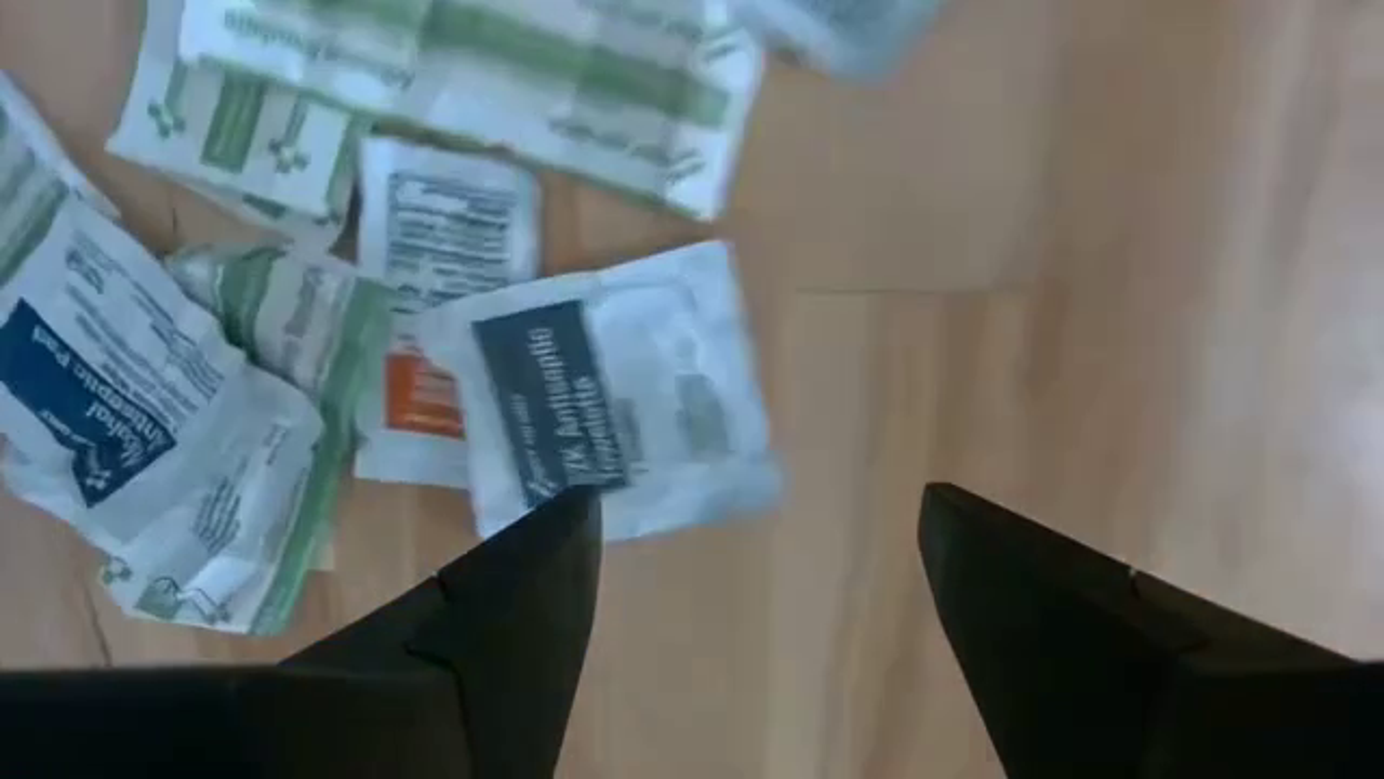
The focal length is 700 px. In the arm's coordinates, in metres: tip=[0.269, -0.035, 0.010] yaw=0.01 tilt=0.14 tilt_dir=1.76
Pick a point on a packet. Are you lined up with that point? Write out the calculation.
Packet: pixel (597, 358)
Going straight down, the gripper lands at: (766, 458)
Offset right in the image ≈ -0.031 m
Offset up in the image ≈ 0.019 m
Image right, in the arm's axes = (cos(yaw), sin(yaw)) = (cos(0.01), sin(0.01)) = (1.000, 0.010)
Image up, in the arm's axes = (-sin(yaw), cos(yaw)) = (-0.010, 1.000)
Move = offset right × image right + offset up × image up = -0.031 × (1.000, 0.010) + 0.019 × (-0.010, 1.000) = (-0.031, 0.019) m
Goal = tip + move = (0.269, -0.035) + (-0.031, 0.019) = (0.238, -0.016) m
Length of the move = √((-0.031)² + 0.019²) = 0.036 m
Lined up (within 0.02 m)? 0.036 ≥ 0.02, so no
